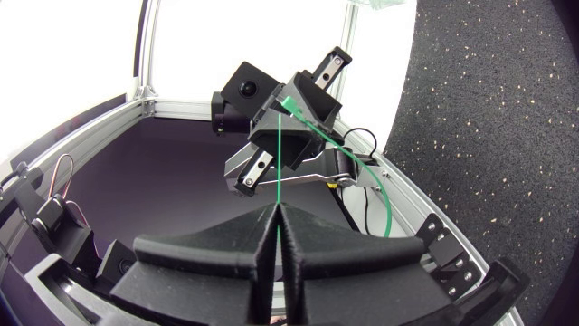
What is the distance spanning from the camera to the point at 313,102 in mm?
163

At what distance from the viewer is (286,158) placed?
169mm

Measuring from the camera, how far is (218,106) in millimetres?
241

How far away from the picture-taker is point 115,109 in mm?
482

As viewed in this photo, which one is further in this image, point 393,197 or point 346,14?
point 346,14

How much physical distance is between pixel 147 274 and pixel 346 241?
48 millimetres

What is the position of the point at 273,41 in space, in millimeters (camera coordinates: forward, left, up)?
(676, 27, 408)

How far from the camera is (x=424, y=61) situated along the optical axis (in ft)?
1.07

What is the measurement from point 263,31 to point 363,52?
1.180ft

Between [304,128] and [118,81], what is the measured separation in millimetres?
714

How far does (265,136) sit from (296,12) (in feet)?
2.28

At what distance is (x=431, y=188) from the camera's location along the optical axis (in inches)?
12.14

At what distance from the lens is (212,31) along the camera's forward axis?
62.5 cm

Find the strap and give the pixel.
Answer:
(279,163)

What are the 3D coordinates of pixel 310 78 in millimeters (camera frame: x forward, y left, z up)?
(178, -27, 68)

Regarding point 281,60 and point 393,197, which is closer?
point 393,197

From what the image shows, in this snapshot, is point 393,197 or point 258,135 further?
point 393,197

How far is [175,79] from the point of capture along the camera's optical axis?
67.8cm
